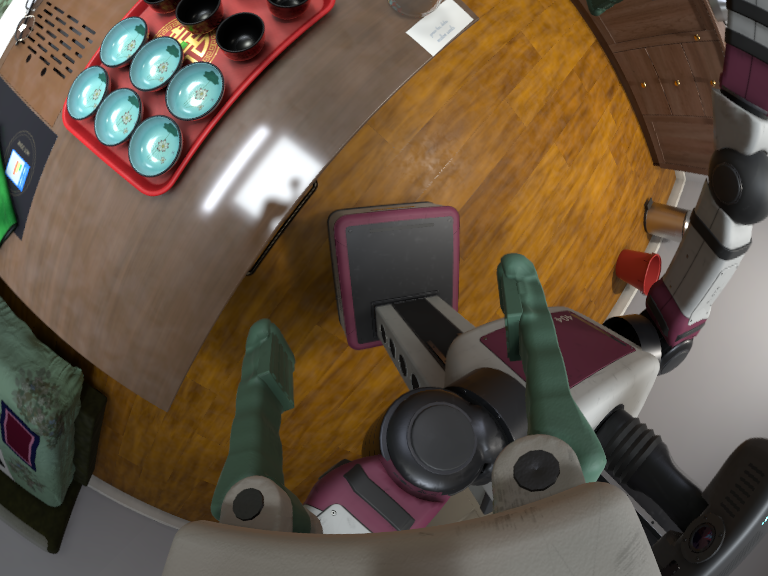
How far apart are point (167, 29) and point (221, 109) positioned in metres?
0.185

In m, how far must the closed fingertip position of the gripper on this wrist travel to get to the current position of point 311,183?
0.308

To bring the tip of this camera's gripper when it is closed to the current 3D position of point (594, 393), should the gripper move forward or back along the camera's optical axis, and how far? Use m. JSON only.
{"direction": "forward", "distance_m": 0.098}

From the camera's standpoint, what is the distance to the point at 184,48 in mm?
254

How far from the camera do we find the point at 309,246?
1.014 meters

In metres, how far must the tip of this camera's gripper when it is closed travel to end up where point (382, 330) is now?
0.705

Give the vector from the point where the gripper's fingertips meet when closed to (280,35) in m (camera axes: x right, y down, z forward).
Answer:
(-0.143, -0.357, 0.156)

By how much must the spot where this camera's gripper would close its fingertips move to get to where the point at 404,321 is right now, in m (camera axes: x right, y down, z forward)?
(0.052, 0.075, 0.642)

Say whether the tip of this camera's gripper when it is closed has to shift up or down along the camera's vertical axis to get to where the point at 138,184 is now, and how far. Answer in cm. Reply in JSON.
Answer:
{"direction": "up", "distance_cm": 15.0}

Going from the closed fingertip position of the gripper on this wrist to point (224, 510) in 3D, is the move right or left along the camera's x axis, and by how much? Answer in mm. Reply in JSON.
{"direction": "left", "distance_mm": 41}

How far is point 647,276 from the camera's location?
1.494 metres

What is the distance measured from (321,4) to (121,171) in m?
0.362

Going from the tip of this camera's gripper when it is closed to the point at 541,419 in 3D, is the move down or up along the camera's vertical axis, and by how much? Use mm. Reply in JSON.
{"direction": "down", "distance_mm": 18}

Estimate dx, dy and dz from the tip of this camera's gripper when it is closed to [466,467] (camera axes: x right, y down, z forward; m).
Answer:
(0.063, 0.130, 0.066)

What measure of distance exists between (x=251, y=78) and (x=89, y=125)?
0.269 m

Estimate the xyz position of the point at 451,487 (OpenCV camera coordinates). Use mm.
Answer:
(52, 153, 192)

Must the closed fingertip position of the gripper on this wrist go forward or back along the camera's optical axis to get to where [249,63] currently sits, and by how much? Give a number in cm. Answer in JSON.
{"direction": "forward", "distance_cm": 16.0}

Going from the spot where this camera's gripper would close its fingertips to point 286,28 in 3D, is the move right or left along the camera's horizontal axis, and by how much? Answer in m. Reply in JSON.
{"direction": "left", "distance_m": 0.136}

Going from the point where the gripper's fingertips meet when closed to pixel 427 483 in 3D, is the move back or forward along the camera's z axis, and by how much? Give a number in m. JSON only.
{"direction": "forward", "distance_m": 0.054}

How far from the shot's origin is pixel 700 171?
1.059m
